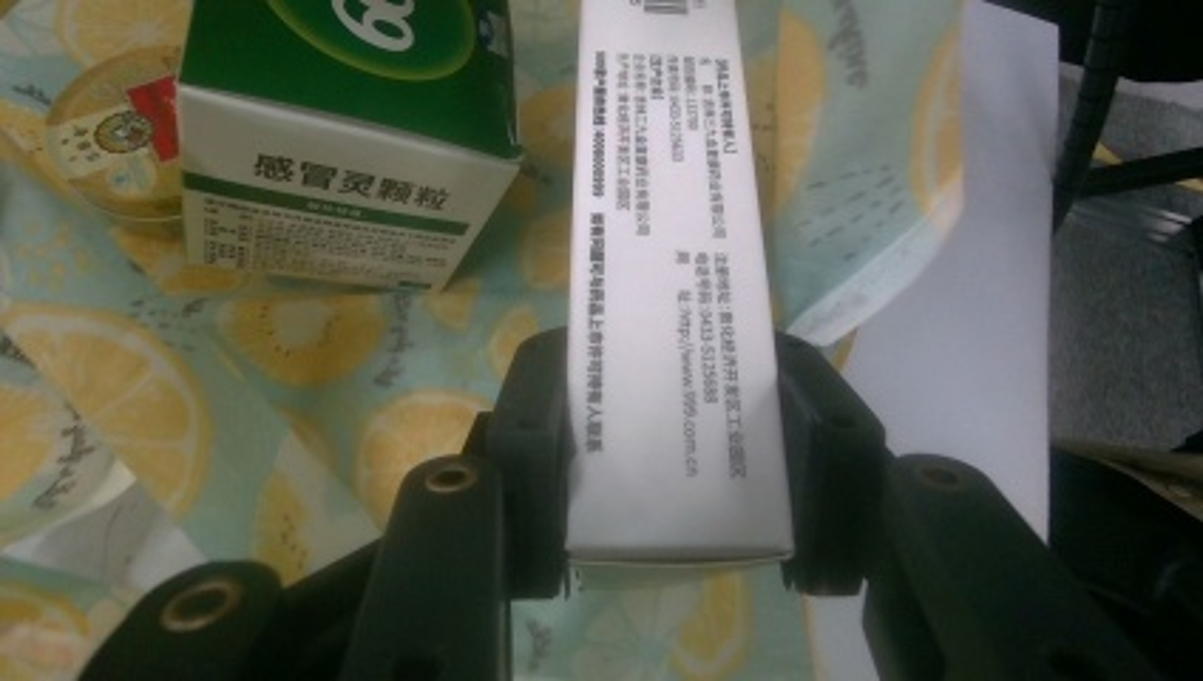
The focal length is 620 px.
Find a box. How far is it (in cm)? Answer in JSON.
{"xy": [347, 123], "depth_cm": 14.0}
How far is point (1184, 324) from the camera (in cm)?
107.6
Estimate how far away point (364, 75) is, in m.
0.14
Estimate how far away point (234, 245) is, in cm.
17.5
